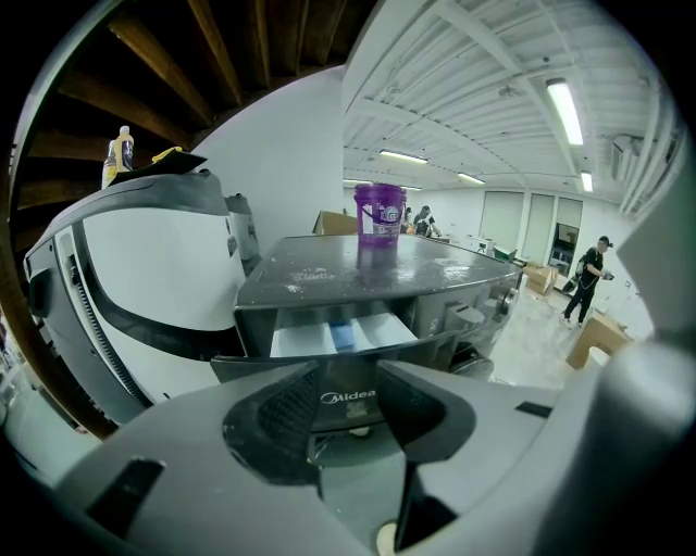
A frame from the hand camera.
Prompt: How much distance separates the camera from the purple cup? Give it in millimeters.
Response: 468 mm

